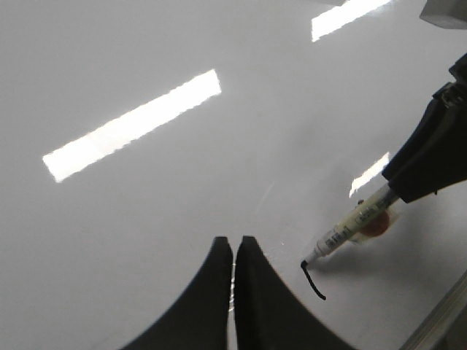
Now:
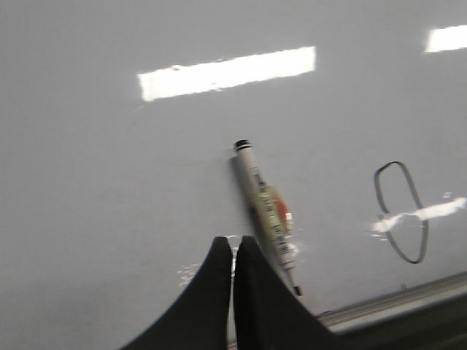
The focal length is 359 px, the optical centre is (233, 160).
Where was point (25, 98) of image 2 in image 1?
out of view
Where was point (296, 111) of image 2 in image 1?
[189, 222]
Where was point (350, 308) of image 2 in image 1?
out of view
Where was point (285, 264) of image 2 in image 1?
out of view
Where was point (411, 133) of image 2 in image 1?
[316, 192]
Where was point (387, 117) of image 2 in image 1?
[287, 185]
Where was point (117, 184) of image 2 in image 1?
out of view
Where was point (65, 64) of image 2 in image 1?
out of view
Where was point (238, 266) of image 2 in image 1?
on the gripper
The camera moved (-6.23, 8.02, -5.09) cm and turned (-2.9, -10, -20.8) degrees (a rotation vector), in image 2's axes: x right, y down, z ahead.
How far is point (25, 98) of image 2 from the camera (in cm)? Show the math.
In image 1: out of view, so can't triangulate
Estimated depth ≈ 31.1 cm
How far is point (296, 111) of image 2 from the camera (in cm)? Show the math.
In image 1: (189, 222)
Lens distortion: small
With the camera's turn undone = (189, 222) rotated by (2.9, 10, 20.8) degrees = (235, 195)
Parallax in y = 195 - 111 = 84 px
Pixels from centre = 195 - 160 = 35 px
Depth = (focal length * move down - pixels from centre * move ahead) / parallax = (359 * 8.02 - 35 * (-5.09)) / 84 = (2879.18 - (-178.15)) / 84 = 3057.33 / 84 = 36.4 cm
